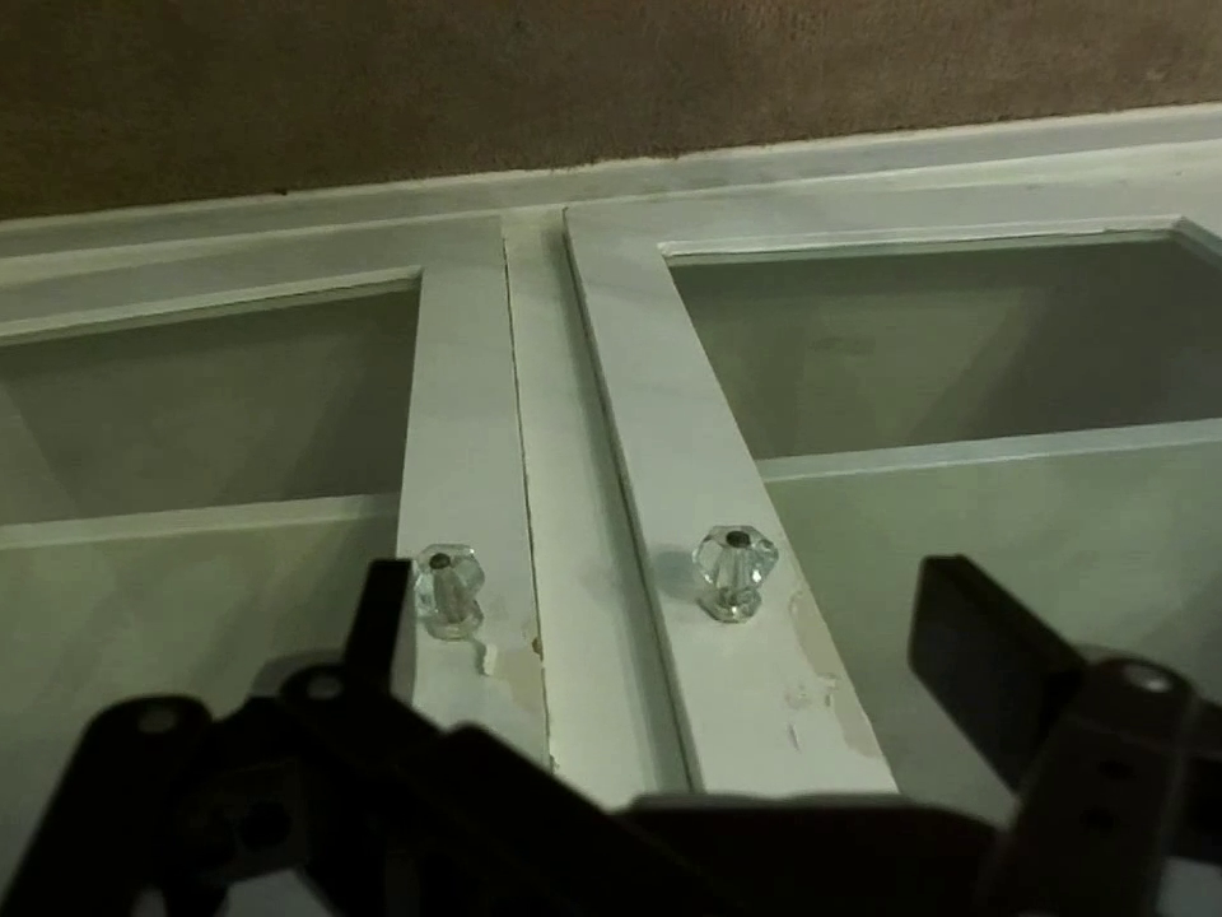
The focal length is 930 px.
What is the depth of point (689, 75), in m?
0.746
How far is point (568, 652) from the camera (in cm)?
36.0
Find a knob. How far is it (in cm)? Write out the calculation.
Location: (736, 569)
Opposite edges: (711, 615), (748, 526)
Apparent size = √((748 - 711)² + (615 - 526)²) = 96 px
Real size ≈ 3.7 cm
Depth = focal length · real size / apparent size = 930 · 3.7 / 96 = 35.8 cm
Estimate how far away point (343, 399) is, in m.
0.745
